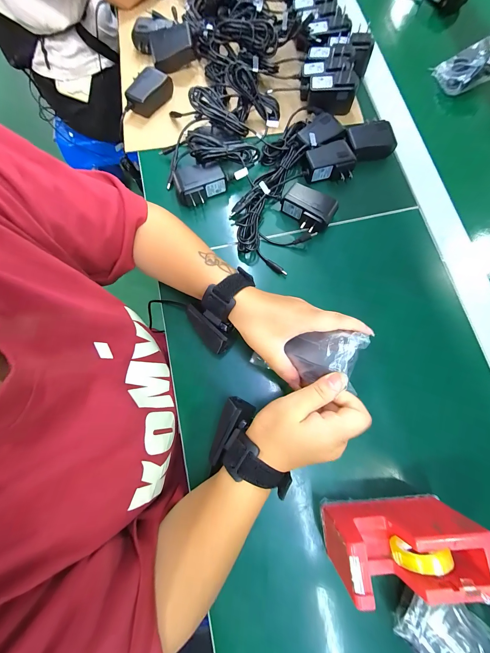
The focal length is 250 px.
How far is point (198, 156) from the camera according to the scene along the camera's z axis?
0.377 m

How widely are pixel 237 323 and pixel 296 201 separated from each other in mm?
207

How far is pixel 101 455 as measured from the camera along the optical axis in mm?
195

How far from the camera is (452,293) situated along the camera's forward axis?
344 mm

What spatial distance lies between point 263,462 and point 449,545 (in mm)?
171

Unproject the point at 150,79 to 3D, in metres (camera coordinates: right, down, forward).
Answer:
(-0.150, -0.392, 0.414)

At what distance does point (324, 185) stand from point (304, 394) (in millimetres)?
335

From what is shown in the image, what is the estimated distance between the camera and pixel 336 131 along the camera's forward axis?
0.386 m

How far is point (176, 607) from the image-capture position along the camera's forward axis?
0.686ft

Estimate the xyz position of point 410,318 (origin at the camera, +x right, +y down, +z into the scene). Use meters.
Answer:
(0.239, -0.011, 0.362)

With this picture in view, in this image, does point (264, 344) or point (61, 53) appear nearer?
point (264, 344)

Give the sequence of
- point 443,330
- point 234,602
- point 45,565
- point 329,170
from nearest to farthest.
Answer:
point 45,565, point 234,602, point 443,330, point 329,170

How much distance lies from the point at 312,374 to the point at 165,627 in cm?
24.1

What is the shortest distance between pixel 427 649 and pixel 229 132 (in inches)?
24.91

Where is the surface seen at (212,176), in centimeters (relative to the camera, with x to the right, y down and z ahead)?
(-4.6, -21.2, 36.4)

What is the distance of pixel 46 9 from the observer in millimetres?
519

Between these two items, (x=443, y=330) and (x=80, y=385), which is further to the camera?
(x=443, y=330)

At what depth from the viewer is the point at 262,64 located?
41.0cm

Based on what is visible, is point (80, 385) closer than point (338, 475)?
Yes

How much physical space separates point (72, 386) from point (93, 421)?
1.30 inches

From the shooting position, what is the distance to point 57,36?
1.874 feet

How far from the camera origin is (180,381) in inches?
12.35

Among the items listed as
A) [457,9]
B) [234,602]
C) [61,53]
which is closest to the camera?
[234,602]
